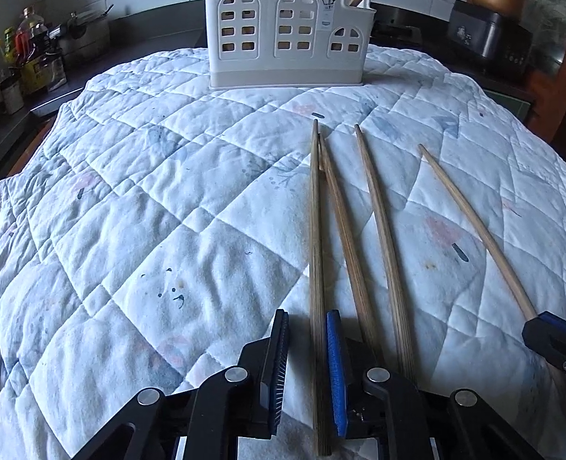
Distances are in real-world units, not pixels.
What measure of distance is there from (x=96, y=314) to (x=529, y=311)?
0.243 m

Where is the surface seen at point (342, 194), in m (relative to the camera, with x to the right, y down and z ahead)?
(0.038, -0.023, 0.182)

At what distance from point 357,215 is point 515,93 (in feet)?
3.263

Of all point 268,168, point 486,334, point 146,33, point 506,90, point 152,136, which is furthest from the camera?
point 146,33

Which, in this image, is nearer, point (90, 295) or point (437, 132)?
point (90, 295)

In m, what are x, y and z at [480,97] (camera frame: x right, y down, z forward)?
(0.331, -0.235, 0.371)

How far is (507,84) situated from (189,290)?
1.082 metres

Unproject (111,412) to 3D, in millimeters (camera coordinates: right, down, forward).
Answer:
(-79, 78, 92)

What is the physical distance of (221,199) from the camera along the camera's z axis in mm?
178

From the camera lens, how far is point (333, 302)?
0.132 meters

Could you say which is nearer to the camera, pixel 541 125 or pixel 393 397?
pixel 393 397

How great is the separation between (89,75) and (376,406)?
84.4 centimetres

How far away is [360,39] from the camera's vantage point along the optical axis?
28.2cm

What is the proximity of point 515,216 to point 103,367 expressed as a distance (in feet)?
0.962

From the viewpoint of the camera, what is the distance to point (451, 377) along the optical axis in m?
0.103

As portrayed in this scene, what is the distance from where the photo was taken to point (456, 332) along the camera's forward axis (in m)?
0.119

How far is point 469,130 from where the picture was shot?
0.273 m

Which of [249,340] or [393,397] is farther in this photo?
[249,340]

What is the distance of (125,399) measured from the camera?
9.7 centimetres

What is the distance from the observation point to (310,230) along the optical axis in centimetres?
15.9

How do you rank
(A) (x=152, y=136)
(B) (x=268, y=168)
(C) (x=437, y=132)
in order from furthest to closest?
(C) (x=437, y=132) → (A) (x=152, y=136) → (B) (x=268, y=168)

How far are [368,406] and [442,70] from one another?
2.027 feet

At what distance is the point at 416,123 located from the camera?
10.51 inches
